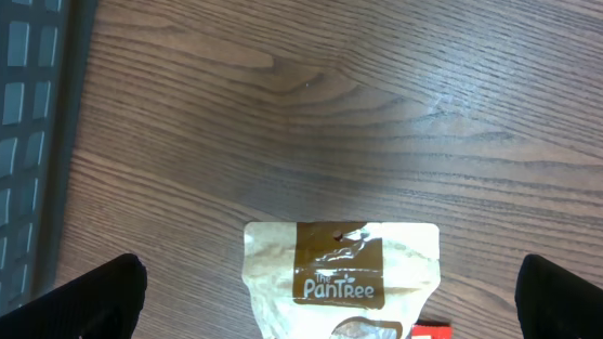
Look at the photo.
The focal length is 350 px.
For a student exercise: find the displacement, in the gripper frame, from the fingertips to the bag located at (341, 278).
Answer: 13 mm right, 136 mm down, 129 mm forward
